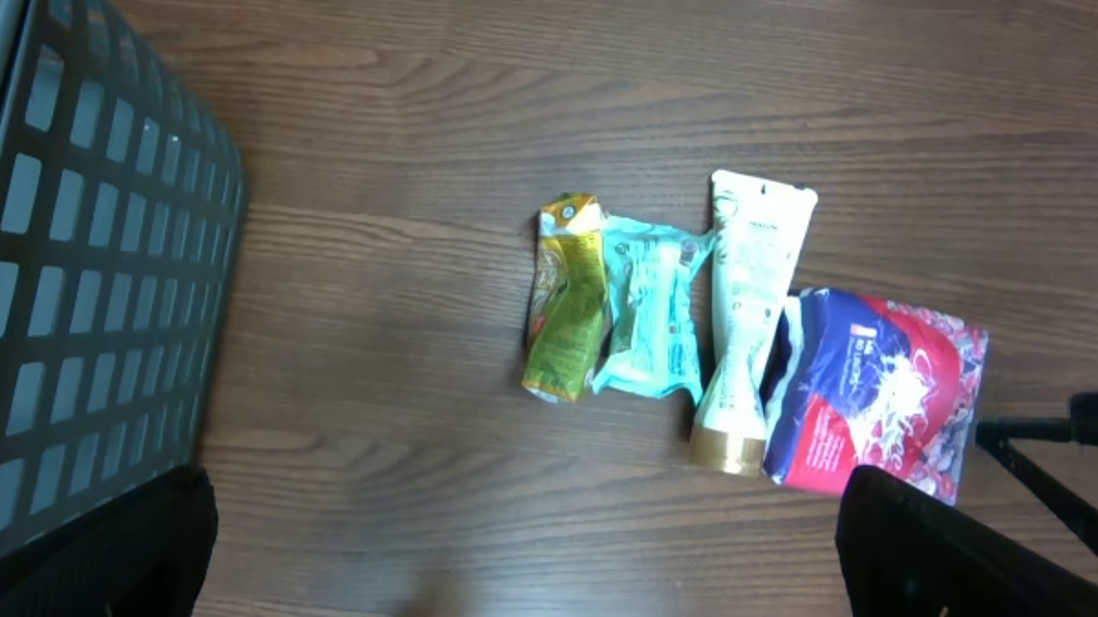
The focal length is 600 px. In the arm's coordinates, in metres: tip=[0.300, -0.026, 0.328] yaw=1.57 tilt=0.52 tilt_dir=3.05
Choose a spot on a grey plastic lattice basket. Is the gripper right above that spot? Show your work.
Grey plastic lattice basket: at (88, 180)
Going straight down, the gripper lands at: (490, 365)
Gap right in the image ~ -0.159 m
Gap up in the image ~ 0.082 m
Image right, in the arm's axes = (cos(yaw), sin(yaw)) = (cos(1.57), sin(1.57)) = (0.001, 1.000)
Image up, in the arm's axes = (-sin(yaw), cos(yaw)) = (-1.000, 0.001)
Move = gap right * image right + gap up * image up = -0.159 * (0.001, 1.000) + 0.082 * (-1.000, 0.001) = (-0.082, -0.159) m
Goal = tip + move = (0.300, -0.026) + (-0.082, -0.159) = (0.218, -0.185) m
Distance to move = sqrt((-0.082)**2 + (-0.159)**2) = 0.179 m
Lined up (within 0.02 m)? 0.179 >= 0.02, so no
